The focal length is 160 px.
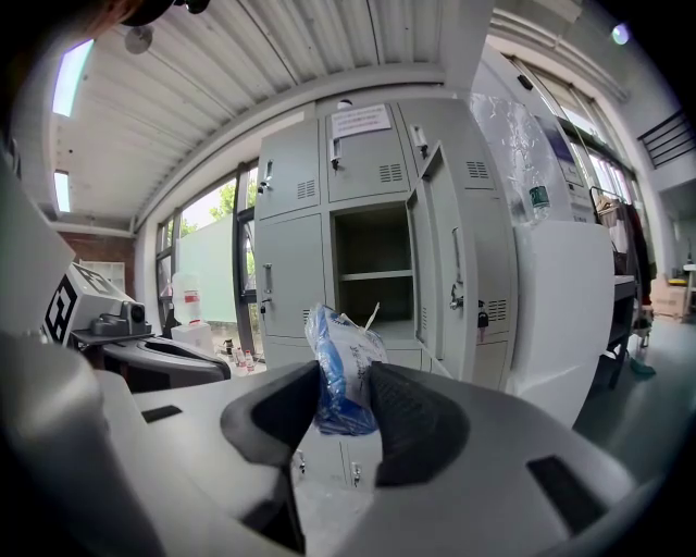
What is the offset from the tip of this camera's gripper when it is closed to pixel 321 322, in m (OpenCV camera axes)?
(-0.015, -0.018, 0.025)

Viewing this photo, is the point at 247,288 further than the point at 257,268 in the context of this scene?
Yes

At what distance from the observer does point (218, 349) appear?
1572mm

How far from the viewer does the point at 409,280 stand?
2.413ft

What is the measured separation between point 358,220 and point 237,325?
1594mm

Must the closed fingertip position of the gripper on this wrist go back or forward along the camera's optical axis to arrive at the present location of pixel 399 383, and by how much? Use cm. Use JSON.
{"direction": "back", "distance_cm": 3.5}

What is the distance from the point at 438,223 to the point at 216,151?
2.321 m

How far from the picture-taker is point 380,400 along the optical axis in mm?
87

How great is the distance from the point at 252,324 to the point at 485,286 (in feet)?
6.035

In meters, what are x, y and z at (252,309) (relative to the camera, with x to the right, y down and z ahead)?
(-0.958, 0.293, 1.517)

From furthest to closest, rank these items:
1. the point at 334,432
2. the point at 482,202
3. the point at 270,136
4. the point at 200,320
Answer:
1. the point at 200,320
2. the point at 270,136
3. the point at 482,202
4. the point at 334,432

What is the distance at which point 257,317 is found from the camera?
4.958 ft

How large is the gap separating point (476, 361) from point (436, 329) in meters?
0.274

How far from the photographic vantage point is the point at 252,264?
150.6 cm

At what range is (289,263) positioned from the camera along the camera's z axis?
545mm

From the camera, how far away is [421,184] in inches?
12.64

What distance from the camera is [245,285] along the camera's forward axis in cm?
150.2

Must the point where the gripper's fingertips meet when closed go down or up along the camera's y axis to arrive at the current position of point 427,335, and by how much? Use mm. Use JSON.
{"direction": "down", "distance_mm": 90}

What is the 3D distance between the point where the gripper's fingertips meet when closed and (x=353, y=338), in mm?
20

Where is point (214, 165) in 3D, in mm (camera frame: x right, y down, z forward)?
(-1559, -1348, 1378)

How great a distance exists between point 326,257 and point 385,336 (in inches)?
12.58

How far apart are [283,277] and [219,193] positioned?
212.5 centimetres

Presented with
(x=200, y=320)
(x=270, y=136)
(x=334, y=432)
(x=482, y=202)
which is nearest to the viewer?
(x=334, y=432)

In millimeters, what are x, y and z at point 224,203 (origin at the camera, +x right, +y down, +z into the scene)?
(-1496, -932, 1619)

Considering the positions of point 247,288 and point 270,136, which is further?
point 247,288

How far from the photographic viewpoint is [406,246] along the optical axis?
736mm

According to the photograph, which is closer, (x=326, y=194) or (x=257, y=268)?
(x=326, y=194)
